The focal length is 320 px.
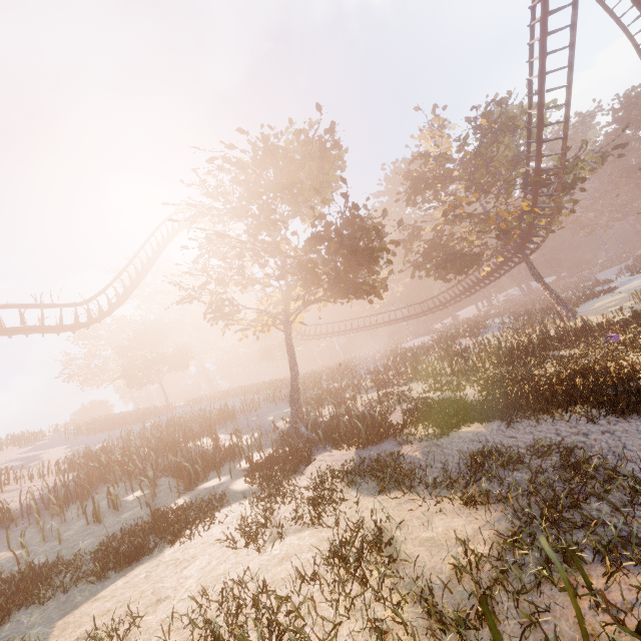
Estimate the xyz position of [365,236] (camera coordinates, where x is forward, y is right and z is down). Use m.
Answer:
(14.22, 1.98, -3.71)

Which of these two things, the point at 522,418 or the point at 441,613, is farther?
the point at 522,418

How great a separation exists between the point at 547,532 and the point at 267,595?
4263 mm

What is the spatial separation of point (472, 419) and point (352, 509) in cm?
478

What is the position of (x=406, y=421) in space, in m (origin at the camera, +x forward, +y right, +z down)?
(11.95, 3.19, 3.75)

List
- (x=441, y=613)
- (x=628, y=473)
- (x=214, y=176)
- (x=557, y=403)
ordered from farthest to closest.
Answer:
(x=214, y=176)
(x=557, y=403)
(x=628, y=473)
(x=441, y=613)

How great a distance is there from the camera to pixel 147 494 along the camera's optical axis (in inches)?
484

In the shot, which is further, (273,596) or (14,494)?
(14,494)

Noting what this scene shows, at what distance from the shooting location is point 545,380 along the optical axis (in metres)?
11.8

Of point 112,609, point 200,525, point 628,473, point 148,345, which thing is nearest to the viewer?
point 628,473

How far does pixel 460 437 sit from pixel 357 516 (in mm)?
4264

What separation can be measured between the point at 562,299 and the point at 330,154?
74.9ft

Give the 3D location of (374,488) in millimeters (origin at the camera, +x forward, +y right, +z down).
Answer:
(7895, 1320, 4132)

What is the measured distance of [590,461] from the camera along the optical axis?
6.15 m

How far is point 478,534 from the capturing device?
5.20 metres

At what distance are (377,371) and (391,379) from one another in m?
6.53

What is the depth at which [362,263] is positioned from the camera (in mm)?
13070

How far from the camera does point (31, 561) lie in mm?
8727

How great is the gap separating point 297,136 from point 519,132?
22.1 metres

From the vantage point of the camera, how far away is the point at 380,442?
36.2 feet

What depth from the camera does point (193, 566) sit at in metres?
6.91

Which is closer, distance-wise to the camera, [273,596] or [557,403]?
[273,596]

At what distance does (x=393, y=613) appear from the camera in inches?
167
